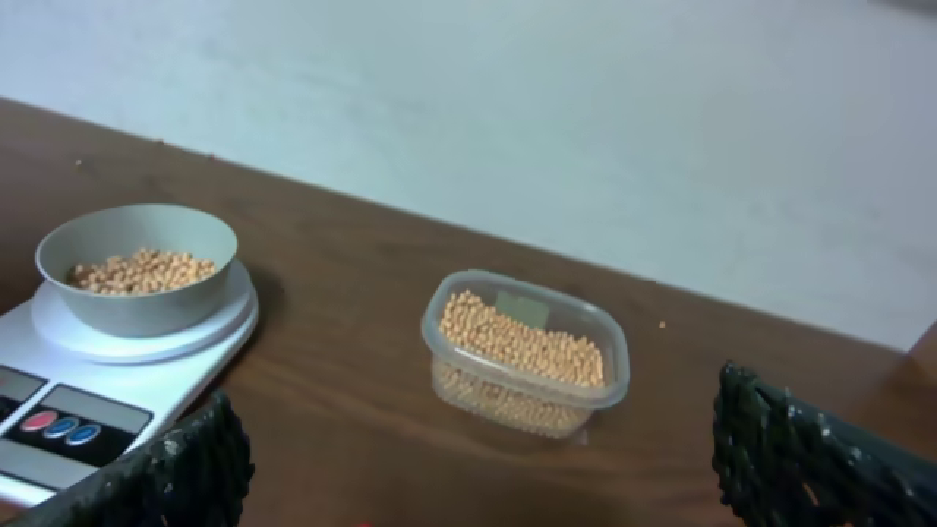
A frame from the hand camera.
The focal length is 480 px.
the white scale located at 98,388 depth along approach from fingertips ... 16.7 centimeters
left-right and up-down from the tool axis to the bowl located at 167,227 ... Left: 24.1 centimeters, down: 6.2 centimeters
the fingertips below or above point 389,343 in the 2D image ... Below
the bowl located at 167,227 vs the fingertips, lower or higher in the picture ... Higher
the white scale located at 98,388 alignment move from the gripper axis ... Left: 23.5 centimeters, down: 12.8 centimeters
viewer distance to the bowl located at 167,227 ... 38.1 centimeters
